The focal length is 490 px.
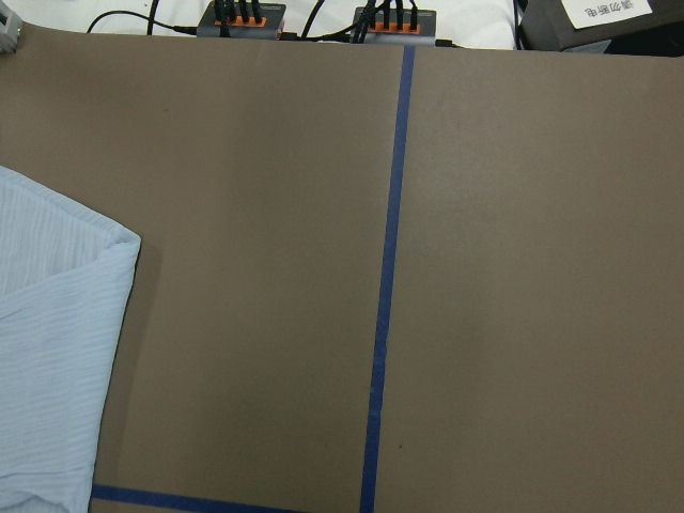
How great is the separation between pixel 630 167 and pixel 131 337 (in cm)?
43.1

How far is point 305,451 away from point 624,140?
1.187 ft

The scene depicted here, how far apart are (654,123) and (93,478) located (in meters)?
0.53

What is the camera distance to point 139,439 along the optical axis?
37.7 cm

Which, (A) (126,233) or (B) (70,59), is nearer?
(A) (126,233)

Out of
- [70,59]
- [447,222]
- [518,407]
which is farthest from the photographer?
[70,59]

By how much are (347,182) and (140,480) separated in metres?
0.28

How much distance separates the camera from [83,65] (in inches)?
18.49

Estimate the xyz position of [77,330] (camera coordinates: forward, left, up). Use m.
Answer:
(0.401, 0.216, -0.062)

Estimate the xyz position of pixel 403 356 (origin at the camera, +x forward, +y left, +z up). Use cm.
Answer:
(38.0, -4.6, -7.8)

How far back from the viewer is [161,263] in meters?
0.41

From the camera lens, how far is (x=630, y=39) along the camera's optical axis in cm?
48.8

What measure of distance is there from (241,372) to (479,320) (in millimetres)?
190

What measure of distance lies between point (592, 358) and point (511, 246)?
0.10 metres

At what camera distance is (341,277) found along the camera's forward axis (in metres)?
0.40

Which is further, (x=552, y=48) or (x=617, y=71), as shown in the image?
(x=552, y=48)

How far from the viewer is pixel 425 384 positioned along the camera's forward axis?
1.224 feet

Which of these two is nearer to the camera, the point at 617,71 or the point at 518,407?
the point at 518,407

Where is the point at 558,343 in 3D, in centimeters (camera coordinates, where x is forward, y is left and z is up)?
(37.5, -16.3, -6.7)

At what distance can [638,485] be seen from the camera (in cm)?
34.6

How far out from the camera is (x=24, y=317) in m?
0.41

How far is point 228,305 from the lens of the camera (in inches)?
15.76

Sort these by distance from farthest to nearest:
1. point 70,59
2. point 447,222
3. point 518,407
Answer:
point 70,59
point 447,222
point 518,407
